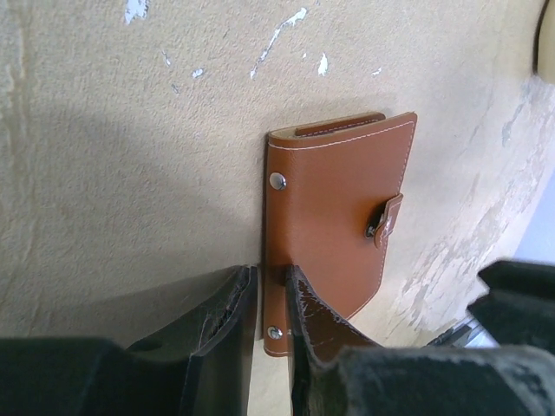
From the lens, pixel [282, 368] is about 0.205 meters away.
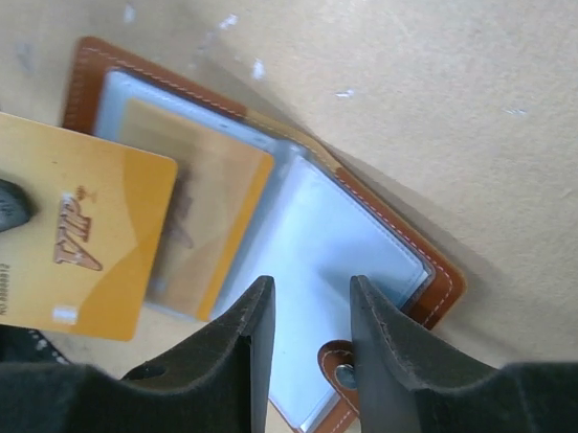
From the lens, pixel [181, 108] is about 0.156 meters away.
